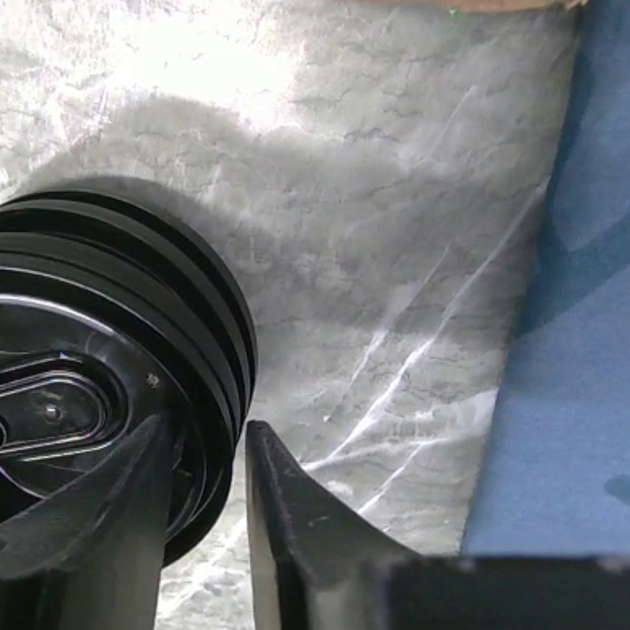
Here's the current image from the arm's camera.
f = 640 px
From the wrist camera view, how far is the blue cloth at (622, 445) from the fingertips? 12 cm.
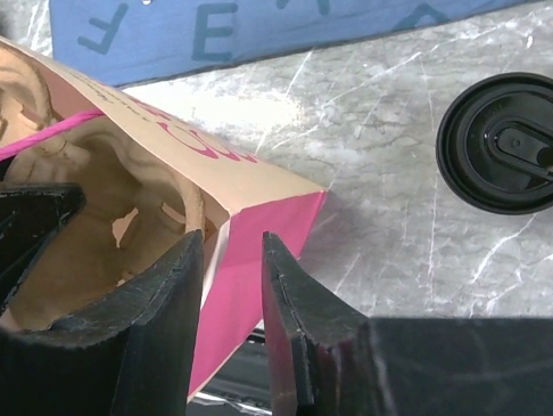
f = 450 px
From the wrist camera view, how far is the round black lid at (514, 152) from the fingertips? 21 cm.
